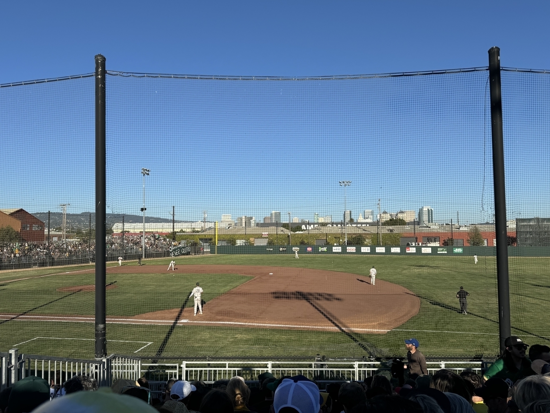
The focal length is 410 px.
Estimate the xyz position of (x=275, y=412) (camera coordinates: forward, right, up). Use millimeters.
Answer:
(2316, 5, -1181)

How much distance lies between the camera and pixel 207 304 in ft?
71.3

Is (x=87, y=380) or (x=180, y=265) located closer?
(x=87, y=380)

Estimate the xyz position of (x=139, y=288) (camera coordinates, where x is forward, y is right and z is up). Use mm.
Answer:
(26052, -8767, -5333)

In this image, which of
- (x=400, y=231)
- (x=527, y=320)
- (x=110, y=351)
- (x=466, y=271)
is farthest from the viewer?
(x=466, y=271)

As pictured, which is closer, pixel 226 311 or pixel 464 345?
pixel 464 345

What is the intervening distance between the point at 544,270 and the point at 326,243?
16354 millimetres

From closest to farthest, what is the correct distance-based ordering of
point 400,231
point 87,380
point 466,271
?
point 87,380
point 400,231
point 466,271

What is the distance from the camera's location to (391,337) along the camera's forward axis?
15.4 m

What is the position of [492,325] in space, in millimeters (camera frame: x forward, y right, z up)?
(17292, 9195, -5027)

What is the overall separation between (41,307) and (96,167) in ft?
52.0

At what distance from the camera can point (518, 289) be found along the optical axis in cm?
2636

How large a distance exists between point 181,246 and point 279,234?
40.5 ft

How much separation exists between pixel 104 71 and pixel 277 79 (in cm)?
374

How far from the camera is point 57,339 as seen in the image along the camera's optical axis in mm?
14418

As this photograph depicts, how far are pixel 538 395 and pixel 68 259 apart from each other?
28703 mm

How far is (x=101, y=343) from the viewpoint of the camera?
7.38 meters

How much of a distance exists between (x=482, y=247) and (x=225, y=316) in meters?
17.6

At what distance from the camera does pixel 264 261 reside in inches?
1806

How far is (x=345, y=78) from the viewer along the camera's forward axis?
30.4 feet

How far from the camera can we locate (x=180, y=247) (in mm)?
49698

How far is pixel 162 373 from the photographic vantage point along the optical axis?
35.0 feet
